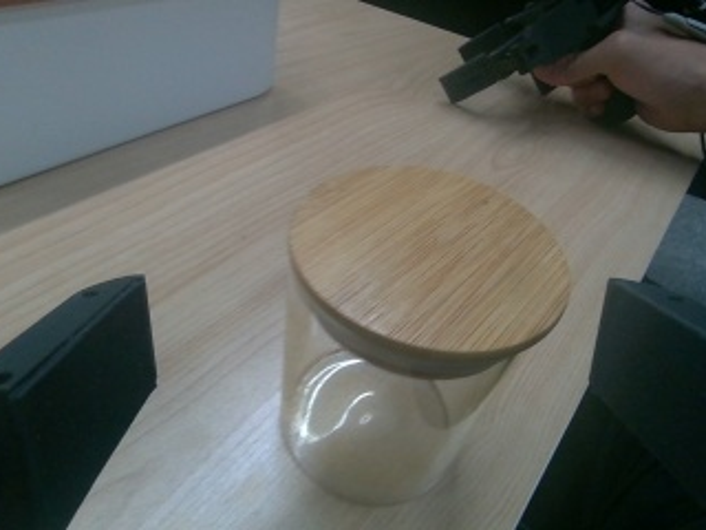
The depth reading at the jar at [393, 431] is 118 mm.
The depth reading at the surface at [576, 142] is 368 mm.
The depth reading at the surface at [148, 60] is 265 mm.
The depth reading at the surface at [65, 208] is 236 mm.
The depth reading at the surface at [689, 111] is 329 mm.
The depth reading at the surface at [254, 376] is 180 mm.
